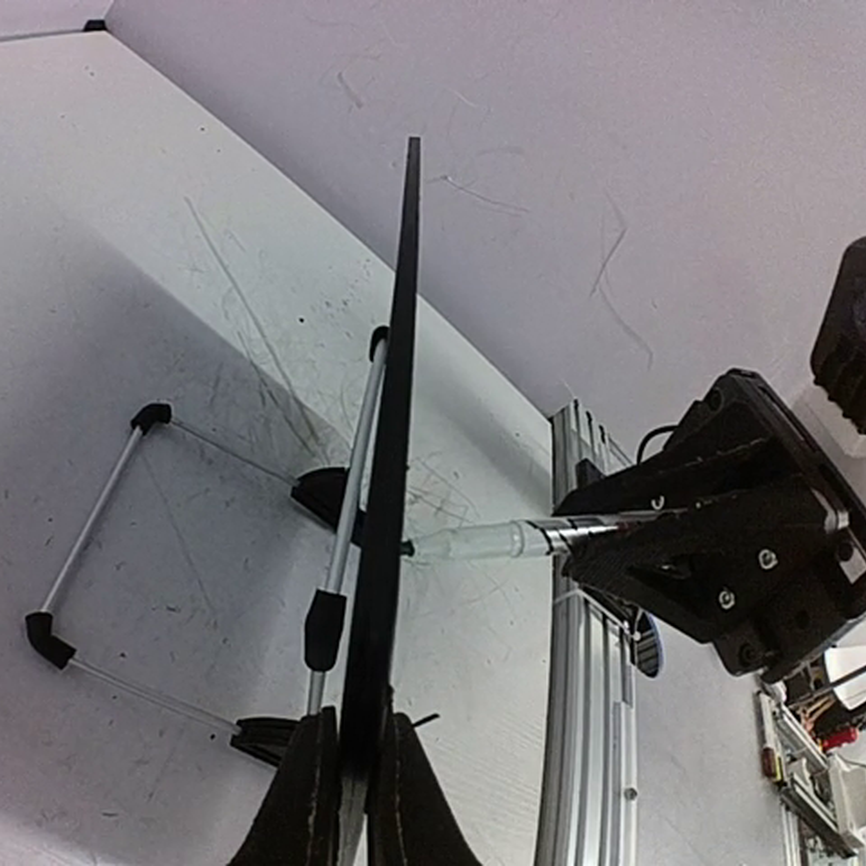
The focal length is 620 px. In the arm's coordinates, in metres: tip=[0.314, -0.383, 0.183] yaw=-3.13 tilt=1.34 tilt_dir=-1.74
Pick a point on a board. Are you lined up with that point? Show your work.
Board: at (394, 451)
Where the gripper would land, going straight down: (79, 820)
Offset right in the picture ≈ -0.012 m, ignoring height (the point only appears right of the landing spot because of the viewpoint)
Offset up in the picture ≈ 0.040 m
Picture right, in the arm's axes = (cos(yaw), sin(yaw)) = (cos(-3.13), sin(-3.13)) = (-1.000, -0.012)
Picture up, in the arm's axes = (-sin(yaw), cos(yaw)) = (0.012, -1.000)
Move = offset right × picture right + offset up × picture up = -0.012 × (-1.000, -0.012) + 0.040 × (0.012, -1.000) = (0.012, -0.040) m
New position = tip + move = (0.314, -0.383) + (0.012, -0.040) = (0.326, -0.423) m
Length of the move = √(0.012² + (-0.040)²) = 0.042 m
Lined up (within 0.02 m)? 0.042 ≥ 0.02, so no
